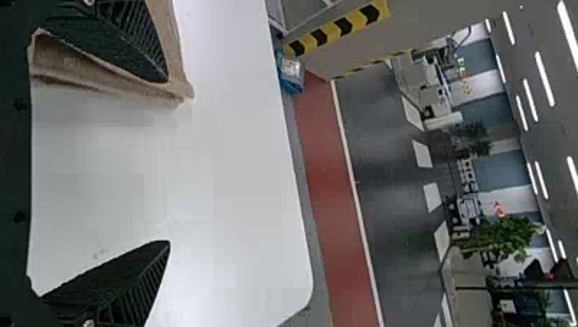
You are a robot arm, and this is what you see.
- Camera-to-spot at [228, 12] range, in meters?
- The camera is 0.47 m from the spot at [228, 12].
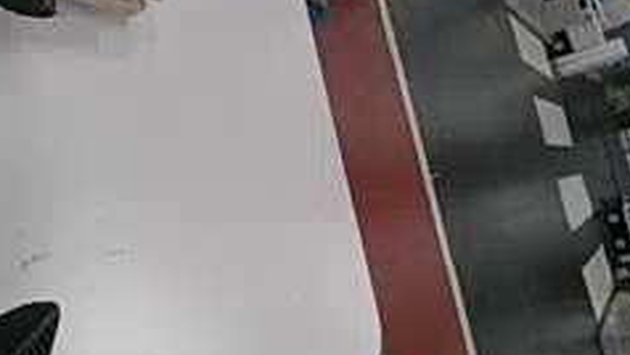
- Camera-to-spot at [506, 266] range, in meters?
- The camera is 4.05 m from the spot at [506, 266].
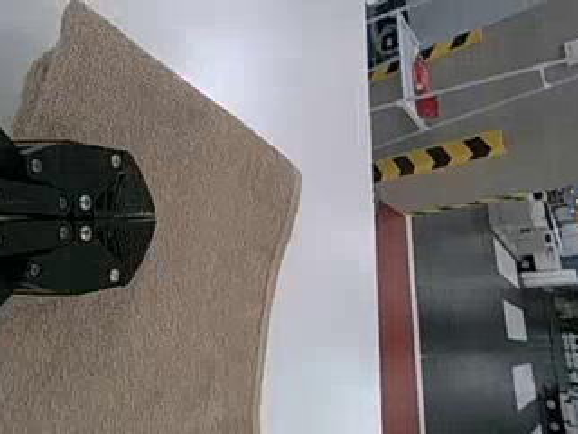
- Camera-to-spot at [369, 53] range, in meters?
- The camera is 2.46 m from the spot at [369, 53].
